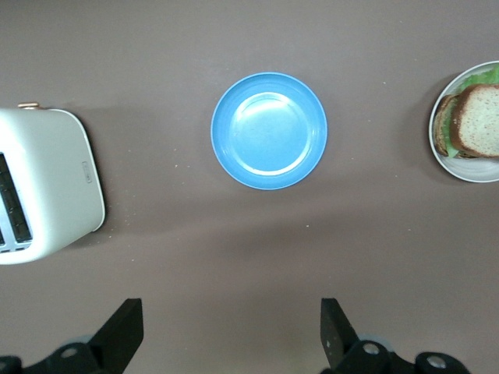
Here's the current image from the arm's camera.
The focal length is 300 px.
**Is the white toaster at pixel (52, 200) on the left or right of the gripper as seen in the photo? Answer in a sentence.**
The white toaster at pixel (52, 200) is positioned to the gripper's left.

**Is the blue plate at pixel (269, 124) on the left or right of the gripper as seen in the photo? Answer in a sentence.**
The blue plate at pixel (269, 124) is positioned to the gripper's right.

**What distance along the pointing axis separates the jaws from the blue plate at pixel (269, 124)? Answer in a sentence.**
Measured along the approach axis, the fingertips are short of the blue plate at pixel (269, 124) by 38.2 centimetres.

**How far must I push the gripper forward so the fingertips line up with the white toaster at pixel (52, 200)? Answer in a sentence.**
The forward offset of the white toaster at pixel (52, 200) from the gripper's fingertips along the tool axis is 27.5 centimetres.

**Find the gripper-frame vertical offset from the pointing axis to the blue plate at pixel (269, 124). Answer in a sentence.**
In the gripper's frame, the blue plate at pixel (269, 124) sits relative to its pointing line, up or down, at 14.6 centimetres up.

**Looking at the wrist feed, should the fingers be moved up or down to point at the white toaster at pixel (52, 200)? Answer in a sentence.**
As shown by the wrist cam, the gripper reaches the white toaster at pixel (52, 200) in aim by moving up.

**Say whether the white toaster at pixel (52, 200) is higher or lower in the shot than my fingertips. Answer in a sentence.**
In the shot, the white toaster at pixel (52, 200) appears higher than the fingertips.

